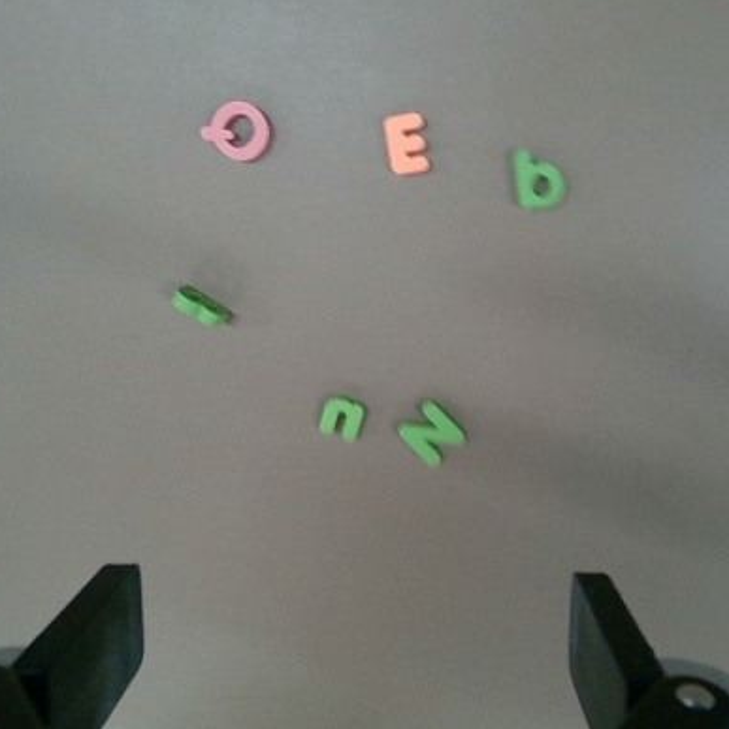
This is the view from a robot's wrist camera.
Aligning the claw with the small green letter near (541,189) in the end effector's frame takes 9 cm right and 12 cm up.
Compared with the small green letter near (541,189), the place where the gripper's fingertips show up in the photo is lower.
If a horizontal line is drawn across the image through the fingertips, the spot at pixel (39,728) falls below it.
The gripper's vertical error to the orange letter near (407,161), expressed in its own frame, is 13 cm up.
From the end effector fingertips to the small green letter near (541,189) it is 30 cm.
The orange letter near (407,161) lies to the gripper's right.
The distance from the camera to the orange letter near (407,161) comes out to 41 cm.
